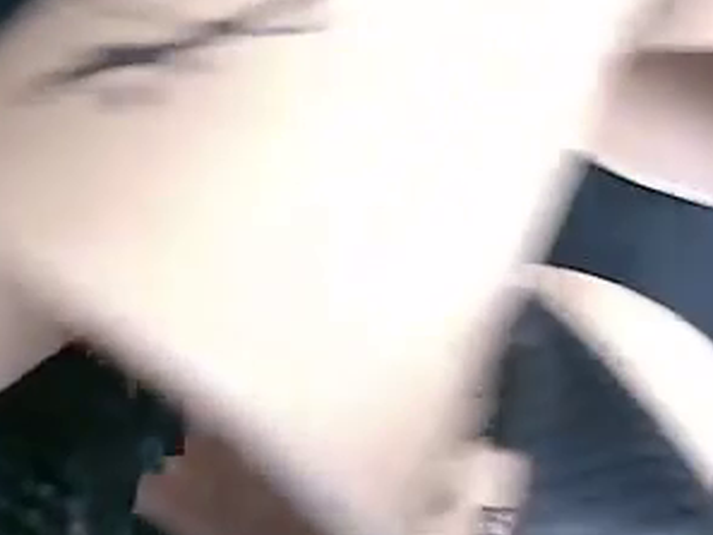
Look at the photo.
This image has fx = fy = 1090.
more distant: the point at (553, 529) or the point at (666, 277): The point at (666, 277)
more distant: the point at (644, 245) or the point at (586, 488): The point at (644, 245)
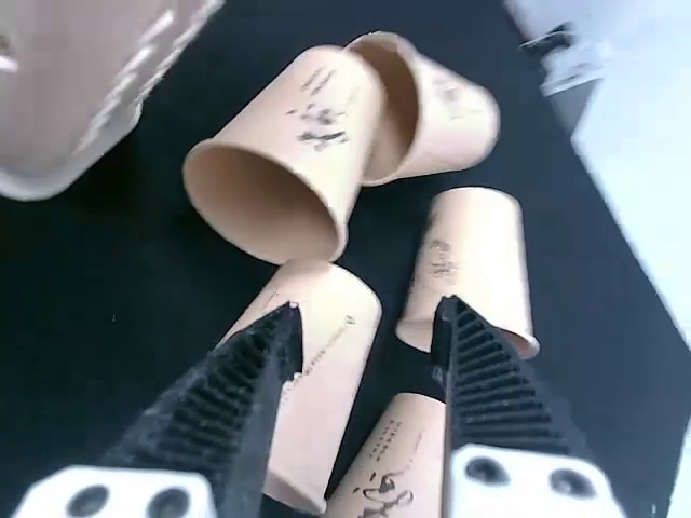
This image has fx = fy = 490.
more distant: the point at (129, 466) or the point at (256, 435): The point at (256, 435)
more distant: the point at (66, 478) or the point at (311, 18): The point at (311, 18)
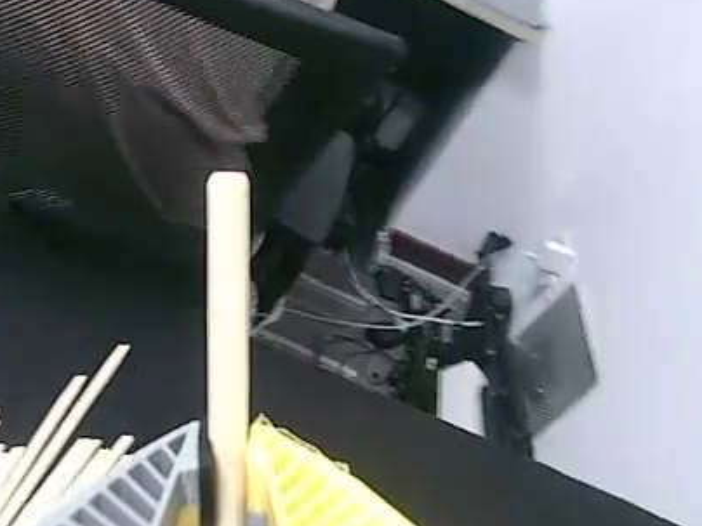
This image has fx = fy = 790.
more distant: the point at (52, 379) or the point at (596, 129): The point at (596, 129)
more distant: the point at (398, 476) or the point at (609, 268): The point at (609, 268)
